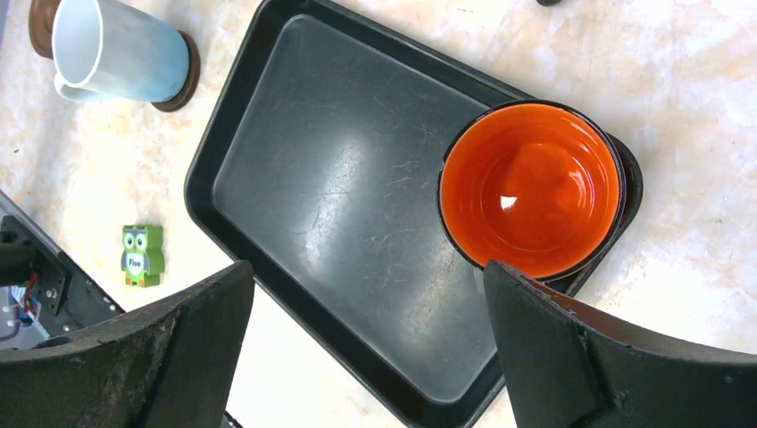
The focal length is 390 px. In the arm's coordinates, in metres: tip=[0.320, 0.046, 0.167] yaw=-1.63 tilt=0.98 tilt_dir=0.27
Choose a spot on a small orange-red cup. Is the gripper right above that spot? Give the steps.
Small orange-red cup: pixel (532, 187)
Where the gripper would land: (461, 251)
Offset right in the image ≈ 0.050 m
Offset up in the image ≈ 0.045 m
Image right, in the arm's axes = (cos(yaw), sin(yaw)) = (cos(-1.63), sin(-1.63)) = (-0.059, -0.998)
Image up, in the arm's axes = (-sin(yaw), cos(yaw)) = (0.998, -0.059)
Move = offset right × image right + offset up × image up = 0.050 × (-0.059, -0.998) + 0.045 × (0.998, -0.059) = (0.042, -0.053) m
Target = tip + move = (0.320, 0.046) + (0.042, -0.053) = (0.362, -0.007) m
Distance to move = √(0.042² + (-0.053)²) = 0.068 m
Lined up (within 0.02 m)? 0.068 ≥ 0.02, so no
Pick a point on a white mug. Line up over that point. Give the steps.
White mug: pixel (119, 51)
Where the gripper would land: (461, 251)
Offset right in the image ≈ -0.289 m
Offset up in the image ≈ 0.176 m
Image right, in the arm's axes = (cos(yaw), sin(yaw)) = (cos(-1.63), sin(-1.63)) = (-0.059, -0.998)
Image up, in the arm's axes = (-sin(yaw), cos(yaw)) = (0.998, -0.059)
Move = offset right × image right + offset up × image up = -0.289 × (-0.059, -0.998) + 0.176 × (0.998, -0.059) = (0.193, 0.278) m
Target = tip + move = (0.320, 0.046) + (0.193, 0.278) = (0.513, 0.324) m
Distance to move = √(0.193² + 0.278²) = 0.338 m
Lined up to begin with (within 0.02 m)? 0.338 ≥ 0.02, so no
